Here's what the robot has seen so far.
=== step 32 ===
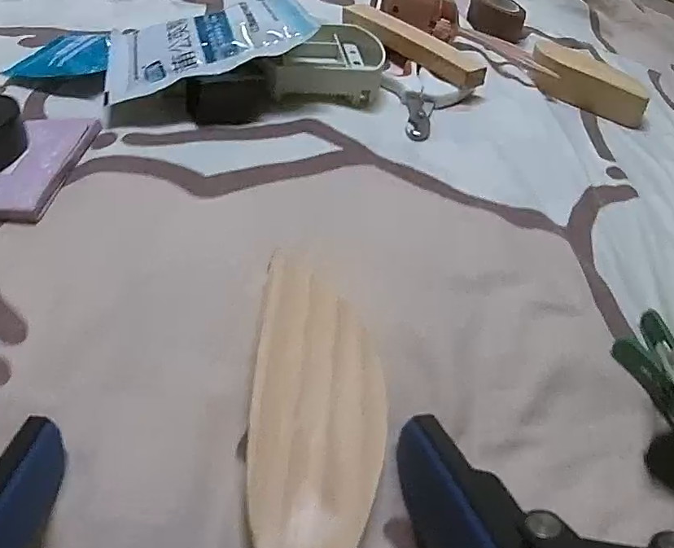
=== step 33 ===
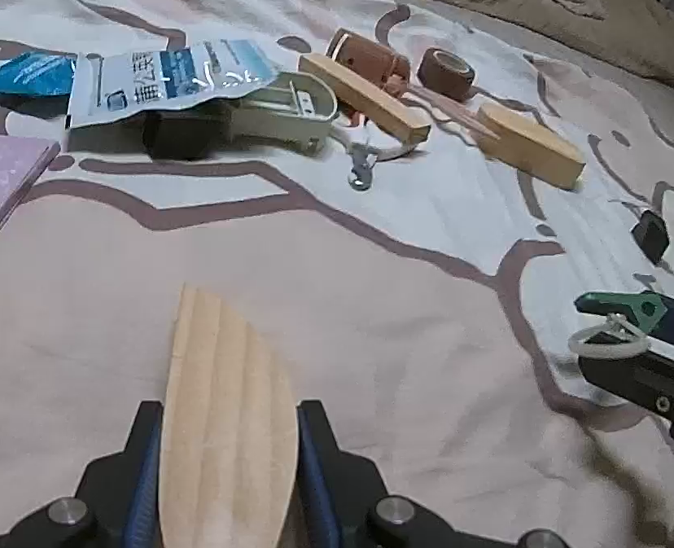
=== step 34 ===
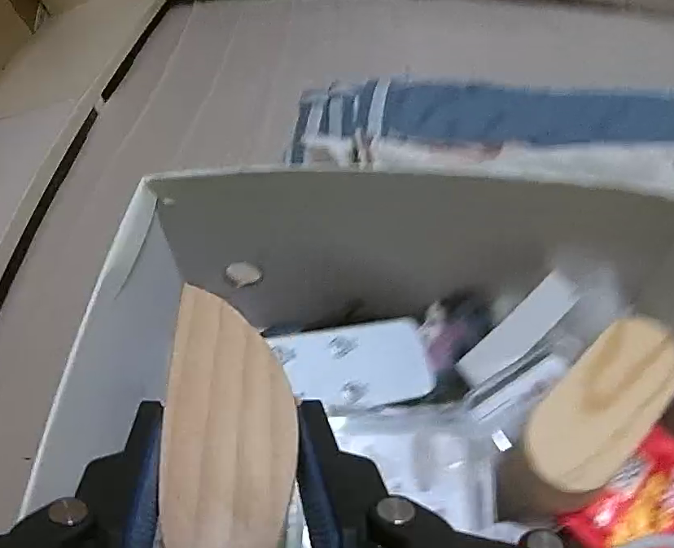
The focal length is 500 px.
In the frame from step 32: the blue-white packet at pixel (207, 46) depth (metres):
0.20
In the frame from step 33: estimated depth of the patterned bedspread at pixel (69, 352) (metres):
0.13
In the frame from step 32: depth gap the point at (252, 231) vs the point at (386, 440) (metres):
0.04
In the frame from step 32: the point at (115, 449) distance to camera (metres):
0.11
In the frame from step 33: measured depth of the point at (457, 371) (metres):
0.17
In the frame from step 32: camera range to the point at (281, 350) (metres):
0.13
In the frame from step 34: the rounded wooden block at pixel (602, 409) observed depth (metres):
0.17
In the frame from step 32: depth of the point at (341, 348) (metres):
0.14
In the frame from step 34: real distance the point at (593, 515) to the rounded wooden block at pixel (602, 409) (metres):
0.04
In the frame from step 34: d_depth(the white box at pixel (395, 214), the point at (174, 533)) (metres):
0.13
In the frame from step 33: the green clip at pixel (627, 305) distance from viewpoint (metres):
0.18
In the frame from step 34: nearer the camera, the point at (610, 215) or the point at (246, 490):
point at (246, 490)
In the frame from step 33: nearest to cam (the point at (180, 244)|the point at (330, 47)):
point at (180, 244)
